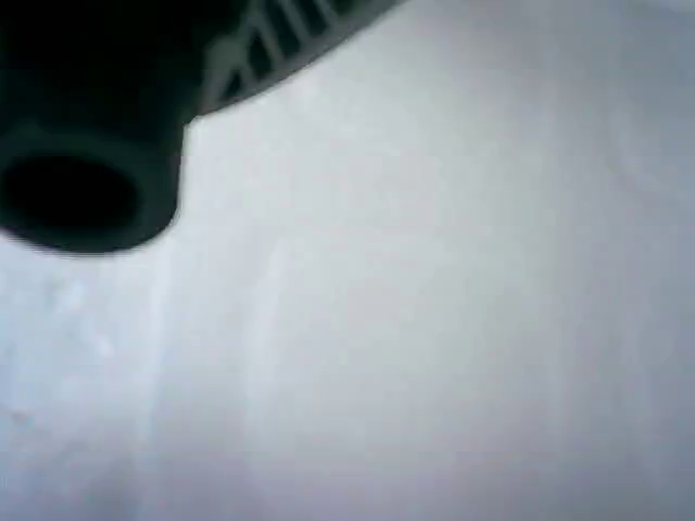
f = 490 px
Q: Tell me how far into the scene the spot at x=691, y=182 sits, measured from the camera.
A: approximately 18.4 centimetres
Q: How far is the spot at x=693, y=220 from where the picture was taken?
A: approximately 19.0 centimetres
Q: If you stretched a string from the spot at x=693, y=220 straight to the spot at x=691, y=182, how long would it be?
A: approximately 1.6 centimetres
